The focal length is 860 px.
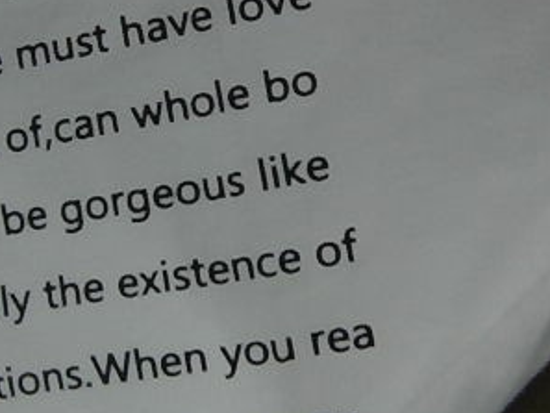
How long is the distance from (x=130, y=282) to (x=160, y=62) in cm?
5.9

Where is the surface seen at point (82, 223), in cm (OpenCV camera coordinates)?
(-5.1, 0.4, 22.8)

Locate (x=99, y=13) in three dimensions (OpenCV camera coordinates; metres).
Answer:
(-0.047, -0.051, 0.223)

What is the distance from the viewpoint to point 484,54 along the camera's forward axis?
20.9 centimetres

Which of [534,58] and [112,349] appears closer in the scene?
[534,58]

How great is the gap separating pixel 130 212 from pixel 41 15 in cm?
5.8

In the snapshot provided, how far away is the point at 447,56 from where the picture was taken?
21.1cm

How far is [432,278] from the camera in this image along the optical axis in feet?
0.71

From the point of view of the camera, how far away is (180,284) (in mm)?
226

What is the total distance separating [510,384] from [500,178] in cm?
4.8

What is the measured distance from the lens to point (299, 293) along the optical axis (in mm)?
221

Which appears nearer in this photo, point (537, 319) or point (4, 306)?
point (537, 319)

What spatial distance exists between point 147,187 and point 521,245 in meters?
0.10

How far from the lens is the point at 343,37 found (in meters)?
0.21

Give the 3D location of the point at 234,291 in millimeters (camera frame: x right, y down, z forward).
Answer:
(-11, 22, 224)

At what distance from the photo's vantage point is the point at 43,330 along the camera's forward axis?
0.23 m

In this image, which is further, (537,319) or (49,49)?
(49,49)

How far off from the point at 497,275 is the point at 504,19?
62 mm

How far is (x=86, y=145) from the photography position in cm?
22.6

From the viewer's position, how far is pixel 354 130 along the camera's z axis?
8.49 inches
